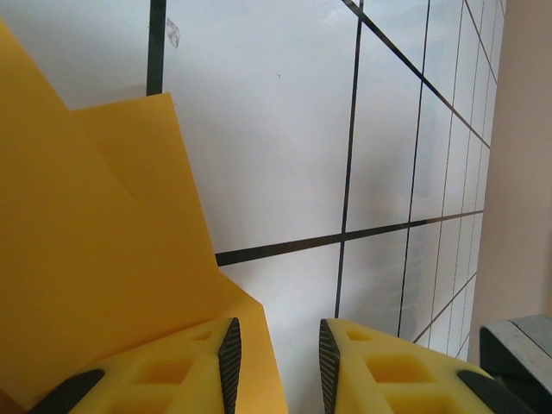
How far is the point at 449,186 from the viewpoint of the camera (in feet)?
1.082

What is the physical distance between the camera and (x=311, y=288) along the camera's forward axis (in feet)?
0.460

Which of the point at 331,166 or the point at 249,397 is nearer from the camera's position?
the point at 249,397

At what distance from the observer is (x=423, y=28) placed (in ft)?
0.726

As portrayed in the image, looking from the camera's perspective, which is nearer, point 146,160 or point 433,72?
point 146,160

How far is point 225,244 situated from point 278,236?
25mm

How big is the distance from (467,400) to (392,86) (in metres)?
0.169

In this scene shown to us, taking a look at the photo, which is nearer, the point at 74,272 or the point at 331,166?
the point at 74,272

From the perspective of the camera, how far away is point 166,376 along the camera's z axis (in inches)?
2.80

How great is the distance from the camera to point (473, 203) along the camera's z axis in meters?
0.456

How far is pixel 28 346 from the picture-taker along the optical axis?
0.057 m

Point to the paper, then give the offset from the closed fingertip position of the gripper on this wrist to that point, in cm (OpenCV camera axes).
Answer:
[113, 242], offset (-3.4, -2.7, -2.6)

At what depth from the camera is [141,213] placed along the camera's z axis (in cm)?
7.2

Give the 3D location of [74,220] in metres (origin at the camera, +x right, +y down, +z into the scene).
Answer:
(-0.036, 0.002, 0.062)

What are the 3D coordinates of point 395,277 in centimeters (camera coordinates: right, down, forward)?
(8.0, 4.5, 22.5)

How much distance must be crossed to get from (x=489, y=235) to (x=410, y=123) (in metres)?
0.487

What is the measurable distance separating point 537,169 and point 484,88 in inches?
8.77

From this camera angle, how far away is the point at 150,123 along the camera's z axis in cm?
7.6
